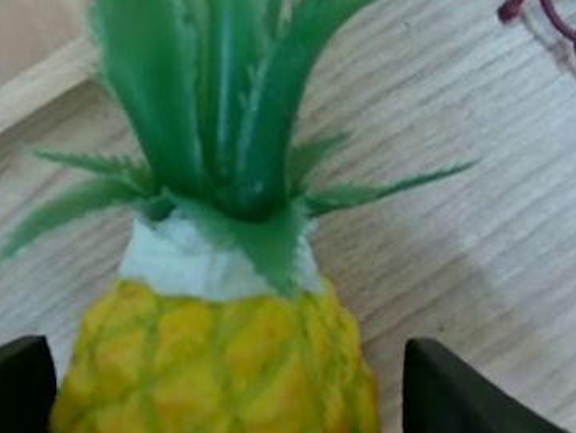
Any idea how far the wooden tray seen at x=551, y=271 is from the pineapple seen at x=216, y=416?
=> 8.8 cm
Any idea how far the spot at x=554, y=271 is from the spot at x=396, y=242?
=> 3.6 cm
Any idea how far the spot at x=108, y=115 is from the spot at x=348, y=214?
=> 6.0 cm
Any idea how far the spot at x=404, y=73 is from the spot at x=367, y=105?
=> 1.1 cm
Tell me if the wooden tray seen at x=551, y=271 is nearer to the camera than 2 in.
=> No
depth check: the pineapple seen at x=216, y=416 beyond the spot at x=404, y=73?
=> No
